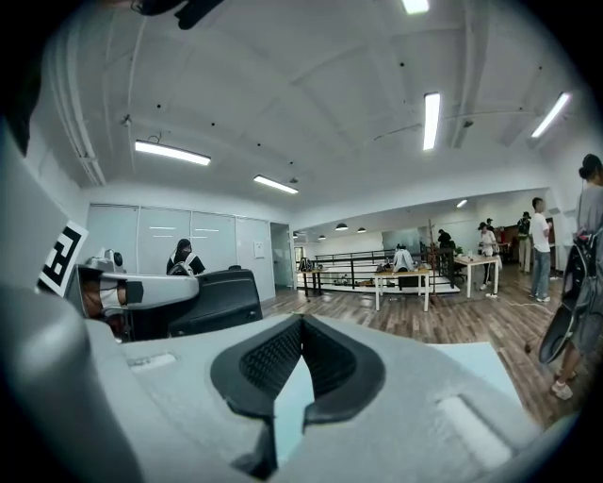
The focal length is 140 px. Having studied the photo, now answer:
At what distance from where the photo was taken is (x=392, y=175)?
3088 mm

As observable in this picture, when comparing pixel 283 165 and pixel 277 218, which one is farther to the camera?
pixel 277 218

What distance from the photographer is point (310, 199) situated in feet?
15.003

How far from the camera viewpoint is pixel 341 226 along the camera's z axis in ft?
17.481

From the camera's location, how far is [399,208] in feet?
9.941

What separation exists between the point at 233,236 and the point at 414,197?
4.443 m

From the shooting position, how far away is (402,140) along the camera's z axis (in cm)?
239.8

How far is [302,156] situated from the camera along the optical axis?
3.152 m

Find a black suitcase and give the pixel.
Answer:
(218, 300)

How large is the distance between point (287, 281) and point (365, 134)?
4575 millimetres

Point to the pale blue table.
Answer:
(471, 363)

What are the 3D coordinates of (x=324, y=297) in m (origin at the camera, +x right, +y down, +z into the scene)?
(0.511, 1.413, 3.547)

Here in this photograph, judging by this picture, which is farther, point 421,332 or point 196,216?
point 196,216

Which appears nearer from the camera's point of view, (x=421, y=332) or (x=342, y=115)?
(x=421, y=332)

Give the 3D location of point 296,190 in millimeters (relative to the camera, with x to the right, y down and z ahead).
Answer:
(-205, -1267, 3261)

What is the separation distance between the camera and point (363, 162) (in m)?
3.423

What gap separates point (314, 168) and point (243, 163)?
73.10 inches

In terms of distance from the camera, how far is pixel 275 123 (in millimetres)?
2118

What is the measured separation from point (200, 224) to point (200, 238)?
0.938 feet
